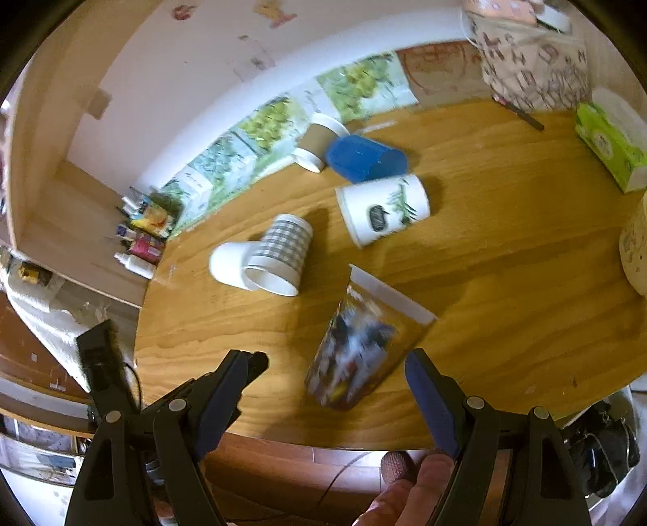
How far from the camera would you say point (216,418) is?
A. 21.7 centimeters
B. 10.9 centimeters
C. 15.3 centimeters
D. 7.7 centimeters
D. 7.7 centimeters
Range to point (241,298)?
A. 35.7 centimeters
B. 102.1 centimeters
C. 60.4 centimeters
A. 35.7 centimeters
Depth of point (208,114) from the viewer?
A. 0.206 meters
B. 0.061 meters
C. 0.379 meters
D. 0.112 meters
C. 0.379 meters
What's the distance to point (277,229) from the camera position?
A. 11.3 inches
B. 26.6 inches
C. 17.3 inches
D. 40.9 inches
A. 11.3 inches
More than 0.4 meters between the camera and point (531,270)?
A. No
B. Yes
A. No
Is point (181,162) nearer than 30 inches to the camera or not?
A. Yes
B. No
A. Yes
